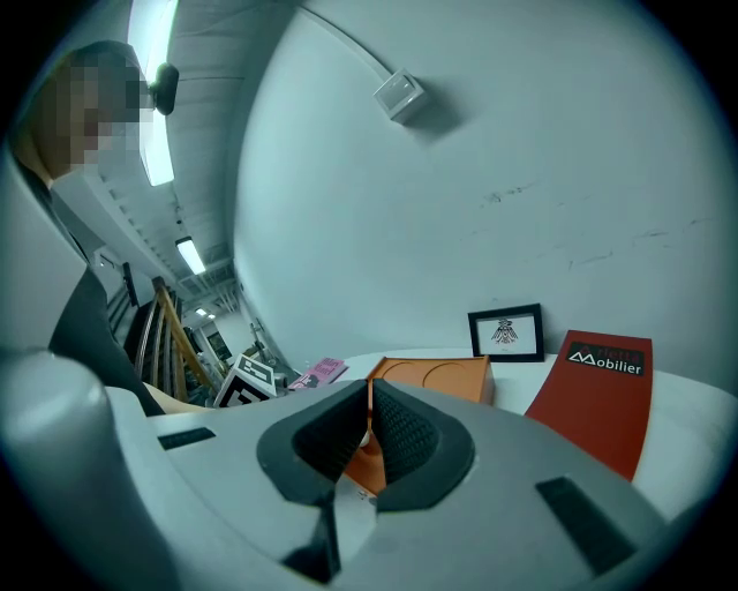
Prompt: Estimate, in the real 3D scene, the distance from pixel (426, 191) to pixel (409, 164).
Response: 6.8 cm.

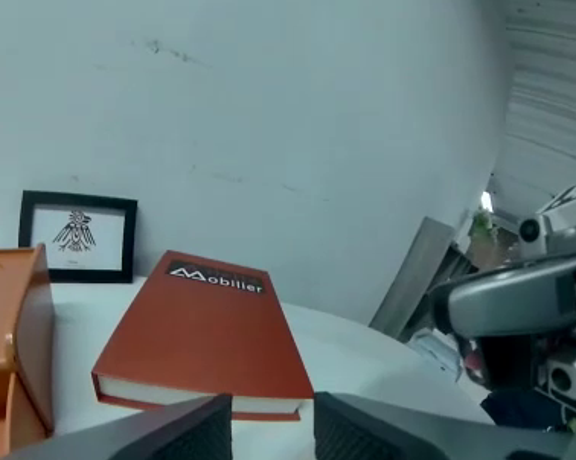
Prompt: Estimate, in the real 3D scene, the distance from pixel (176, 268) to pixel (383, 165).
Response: 55.4 cm.

